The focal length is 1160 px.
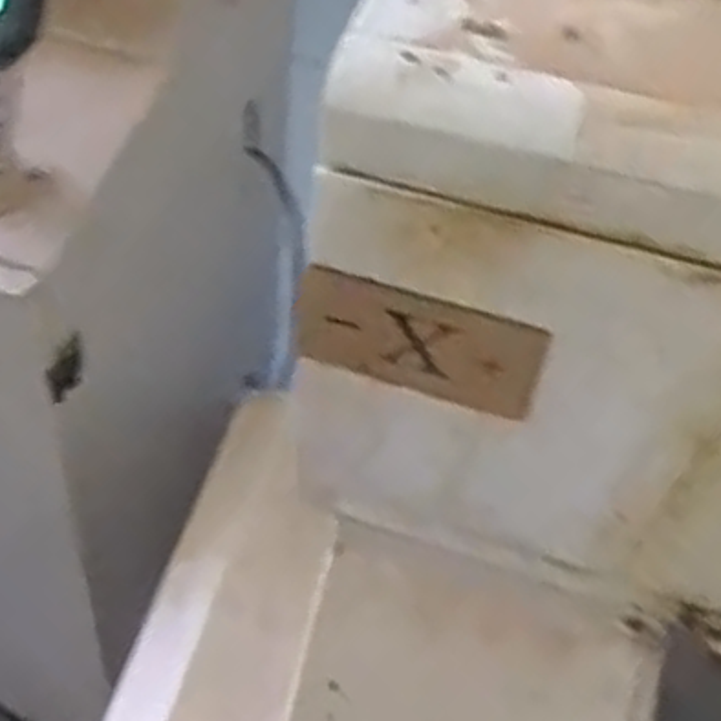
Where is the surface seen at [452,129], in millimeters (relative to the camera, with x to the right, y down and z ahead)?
(26, -65, 323)

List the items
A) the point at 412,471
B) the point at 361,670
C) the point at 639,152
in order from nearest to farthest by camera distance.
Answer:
the point at 639,152, the point at 412,471, the point at 361,670

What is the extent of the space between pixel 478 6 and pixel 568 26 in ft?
0.09

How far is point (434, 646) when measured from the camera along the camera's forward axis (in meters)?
0.54

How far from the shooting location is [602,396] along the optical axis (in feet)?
1.29

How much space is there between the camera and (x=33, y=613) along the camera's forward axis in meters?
1.42

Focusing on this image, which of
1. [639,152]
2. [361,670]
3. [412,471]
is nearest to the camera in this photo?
[639,152]

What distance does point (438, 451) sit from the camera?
445mm

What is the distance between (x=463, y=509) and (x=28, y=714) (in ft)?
3.66

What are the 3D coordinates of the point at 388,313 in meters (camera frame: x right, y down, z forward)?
(0.009, -0.016, 0.389)

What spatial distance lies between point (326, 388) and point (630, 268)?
0.443ft

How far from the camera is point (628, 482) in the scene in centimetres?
42.4

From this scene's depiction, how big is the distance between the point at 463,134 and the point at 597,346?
9.1 centimetres

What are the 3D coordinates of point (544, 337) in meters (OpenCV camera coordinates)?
(0.058, -0.009, 0.382)

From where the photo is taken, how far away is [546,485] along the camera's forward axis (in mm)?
442

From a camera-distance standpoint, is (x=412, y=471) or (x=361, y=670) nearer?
(x=412, y=471)

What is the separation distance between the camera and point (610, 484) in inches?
16.87

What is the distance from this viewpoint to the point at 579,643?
1.743 feet

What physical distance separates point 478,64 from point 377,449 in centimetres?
18.0

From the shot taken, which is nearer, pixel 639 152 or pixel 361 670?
pixel 639 152

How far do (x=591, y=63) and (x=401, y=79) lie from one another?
5.5 cm

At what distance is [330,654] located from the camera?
21.82 inches
